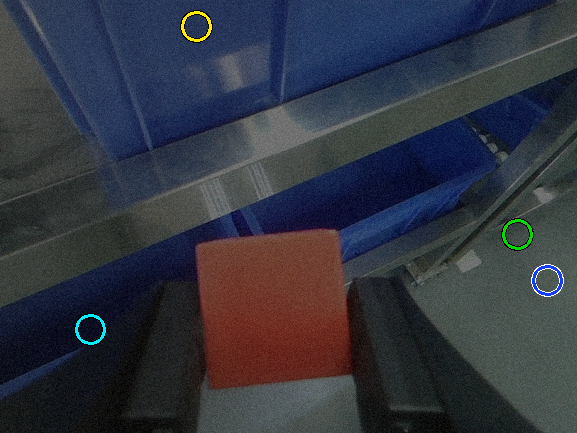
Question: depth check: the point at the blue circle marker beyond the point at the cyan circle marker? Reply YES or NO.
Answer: YES.

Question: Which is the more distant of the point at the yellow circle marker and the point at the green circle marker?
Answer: The point at the green circle marker.

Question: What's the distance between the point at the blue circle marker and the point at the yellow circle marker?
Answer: 126.6 cm.

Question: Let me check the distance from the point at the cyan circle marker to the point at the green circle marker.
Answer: 112.6 cm.

